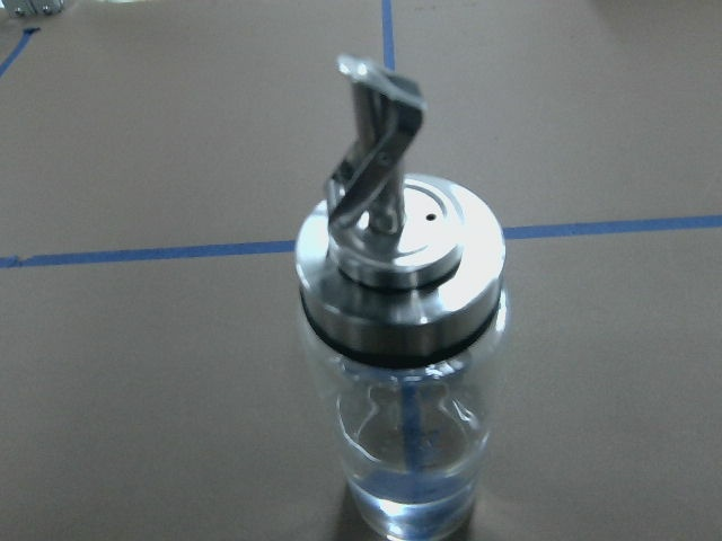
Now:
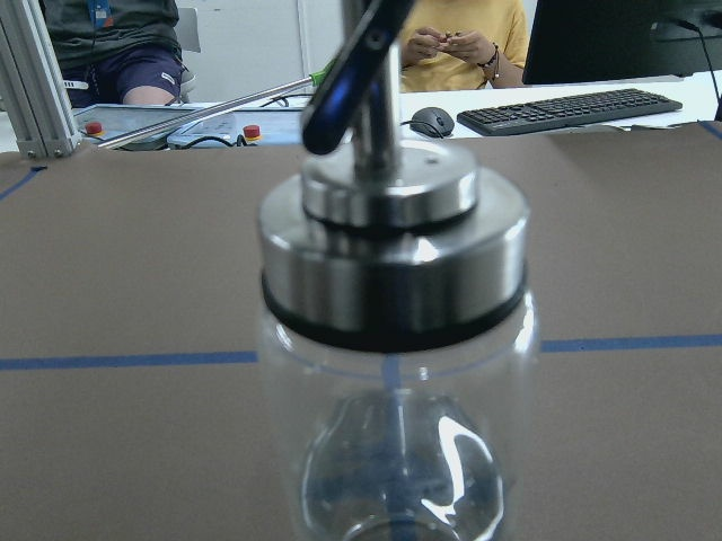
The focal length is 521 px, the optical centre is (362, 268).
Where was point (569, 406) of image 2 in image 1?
[553, 290]
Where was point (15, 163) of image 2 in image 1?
[4, 25]
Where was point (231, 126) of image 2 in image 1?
out of view
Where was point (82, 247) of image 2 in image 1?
[99, 129]
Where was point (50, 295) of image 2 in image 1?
[82, 186]
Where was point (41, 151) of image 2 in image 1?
[28, 8]
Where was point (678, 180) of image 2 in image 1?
[702, 29]
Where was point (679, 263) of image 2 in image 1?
[681, 136]
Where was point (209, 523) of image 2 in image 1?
[259, 393]
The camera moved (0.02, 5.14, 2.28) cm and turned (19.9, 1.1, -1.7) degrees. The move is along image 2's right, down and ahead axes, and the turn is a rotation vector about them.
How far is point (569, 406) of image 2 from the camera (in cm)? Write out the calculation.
In image 1: (553, 290)
Lens distortion: small
With the camera's turn undone = (553, 290) rotated by (-19.9, -1.1, 1.7) degrees = (553, 487)
Shift in y = 487 - 406 = 81 px
Pixels from centre = 487 - 268 = 219 px
Depth = (focal length * move down - pixels from centre * move ahead) / shift = (521 * 5.14 - 219 * 2.28) / 81 = (2677.94 - 499.32) / 81 = 2178.62 / 81 = 26.9 cm
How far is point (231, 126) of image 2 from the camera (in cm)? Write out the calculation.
In image 1: out of view, so can't triangulate
Estimated depth ≈ 98.9 cm
